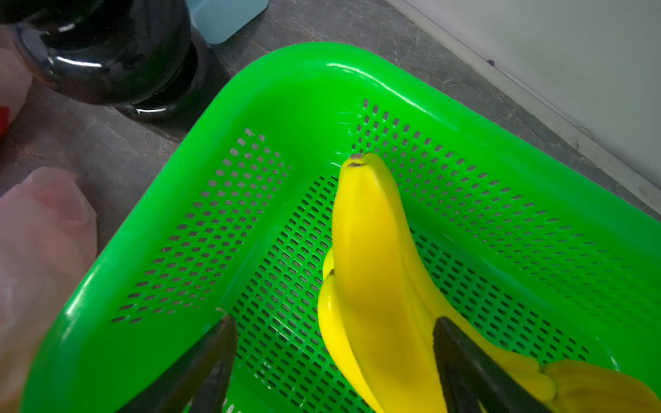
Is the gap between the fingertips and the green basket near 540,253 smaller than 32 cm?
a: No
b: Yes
b: Yes
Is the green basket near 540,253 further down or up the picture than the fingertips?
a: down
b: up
b: up
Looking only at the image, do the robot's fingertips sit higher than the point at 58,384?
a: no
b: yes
b: yes
